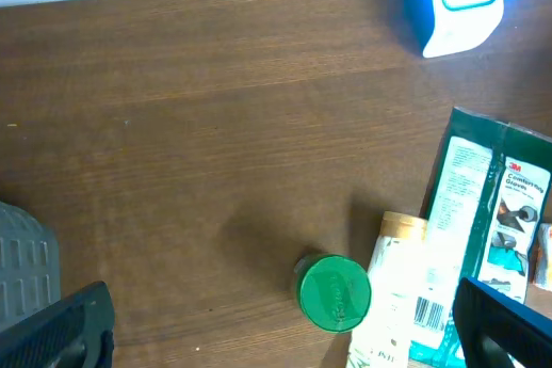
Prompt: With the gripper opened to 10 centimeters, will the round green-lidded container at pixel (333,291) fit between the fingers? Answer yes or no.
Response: yes

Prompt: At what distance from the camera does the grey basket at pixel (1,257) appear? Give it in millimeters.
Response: 257 millimeters

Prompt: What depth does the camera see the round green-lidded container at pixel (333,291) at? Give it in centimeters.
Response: 30.8 centimeters

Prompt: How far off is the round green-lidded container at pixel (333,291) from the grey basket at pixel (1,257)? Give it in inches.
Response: 10.4 inches

